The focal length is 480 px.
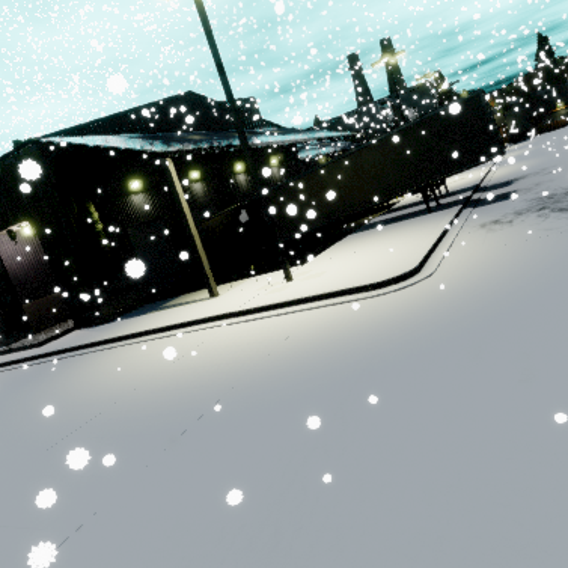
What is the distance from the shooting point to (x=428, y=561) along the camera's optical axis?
11.9ft

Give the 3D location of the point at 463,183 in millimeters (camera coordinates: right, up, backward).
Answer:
(11583, 6528, -31133)

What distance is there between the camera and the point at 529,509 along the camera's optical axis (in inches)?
150

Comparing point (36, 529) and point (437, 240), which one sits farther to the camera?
point (437, 240)

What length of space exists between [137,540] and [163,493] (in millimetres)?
800

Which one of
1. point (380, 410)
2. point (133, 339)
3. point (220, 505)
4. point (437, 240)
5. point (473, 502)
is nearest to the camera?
point (473, 502)

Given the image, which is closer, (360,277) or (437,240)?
(360,277)

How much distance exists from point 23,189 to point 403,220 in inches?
682

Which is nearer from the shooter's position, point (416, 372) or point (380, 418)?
point (380, 418)

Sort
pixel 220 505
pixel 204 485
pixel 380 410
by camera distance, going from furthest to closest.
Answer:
pixel 380 410, pixel 204 485, pixel 220 505

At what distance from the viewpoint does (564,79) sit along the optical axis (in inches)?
2911

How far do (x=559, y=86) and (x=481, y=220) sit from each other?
73.2 meters

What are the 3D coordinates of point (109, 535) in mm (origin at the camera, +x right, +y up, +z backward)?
(-1939, -2790, -5344)

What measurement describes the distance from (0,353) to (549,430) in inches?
883

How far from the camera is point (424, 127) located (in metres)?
20.5

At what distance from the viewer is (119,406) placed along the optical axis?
979cm

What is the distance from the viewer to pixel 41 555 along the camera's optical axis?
4.75 ft

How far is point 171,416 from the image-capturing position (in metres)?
8.29

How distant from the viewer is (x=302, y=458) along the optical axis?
18.4 ft

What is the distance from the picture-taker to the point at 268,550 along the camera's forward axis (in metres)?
4.28

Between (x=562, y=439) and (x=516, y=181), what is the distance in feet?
77.9

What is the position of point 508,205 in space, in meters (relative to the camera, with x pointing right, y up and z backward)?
(8.61, 3.01, -18.47)

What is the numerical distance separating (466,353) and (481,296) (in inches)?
104
